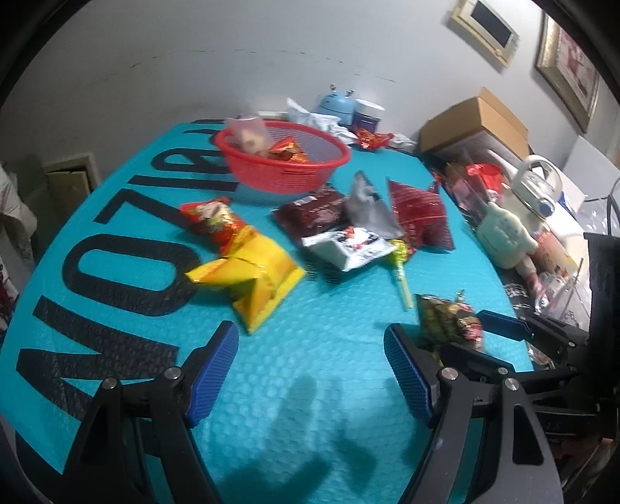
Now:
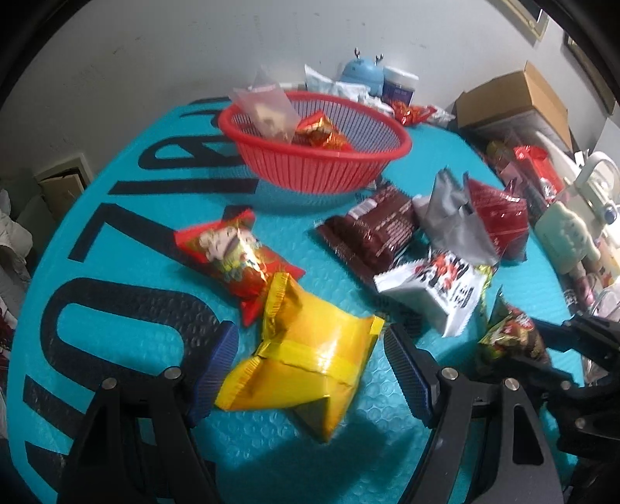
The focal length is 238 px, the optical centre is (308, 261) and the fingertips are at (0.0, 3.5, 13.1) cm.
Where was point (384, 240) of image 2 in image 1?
[314, 218]
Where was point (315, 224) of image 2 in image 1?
[272, 210]
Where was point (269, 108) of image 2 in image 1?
[252, 133]
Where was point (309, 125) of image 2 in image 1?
[282, 147]
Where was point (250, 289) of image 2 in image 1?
[225, 235]
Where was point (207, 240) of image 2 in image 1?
[202, 207]
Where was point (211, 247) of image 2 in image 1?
[203, 212]
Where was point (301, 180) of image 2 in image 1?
[267, 182]
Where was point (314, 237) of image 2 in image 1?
[271, 219]
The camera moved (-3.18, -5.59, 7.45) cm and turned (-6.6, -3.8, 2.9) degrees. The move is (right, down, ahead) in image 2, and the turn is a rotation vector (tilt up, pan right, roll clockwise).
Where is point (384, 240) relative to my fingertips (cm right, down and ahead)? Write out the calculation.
Match in image 1: (314, 218)
Lens distortion: small
Without the rotation = (314, 218) rotated by (6.6, 3.8, -2.9) degrees = (327, 188)
Disparity in x = 327 - 384 = -57 px
Pixels from centre = 327 - 308 = 19 px
Depth = (focal length · move right - pixels from centre · move ahead) / disparity = (238 · (-3.18) - 19 · 7.45) / (-57) = (-756.84 - 141.55) / (-57) = -898.39 / (-57) = 15.8 cm
Right of the camera ≈ 5.2 cm
Down from the camera ≈ -1.5 cm
Offset = (right, down, depth) - fingertips = (5.2, -1.5, 15.8) - (0.0, 3.5, 13.1) = (5.2, -5.0, 2.7) cm
Would the fingertips close on that exact spot? no
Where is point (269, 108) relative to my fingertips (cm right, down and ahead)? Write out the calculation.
Match in image 1: (252, 133)
Lens distortion: too large to triangulate
Depth by eye ≈ 21.2 cm
Right of the camera ≈ -4.2 cm
Down from the camera ≈ -16.2 cm
Offset = (right, down, depth) - fingertips = (-4.2, -16.2, 21.2) - (0.0, 3.5, 13.1) = (-4.2, -19.7, 8.1) cm
Would the fingertips close on that exact spot? no
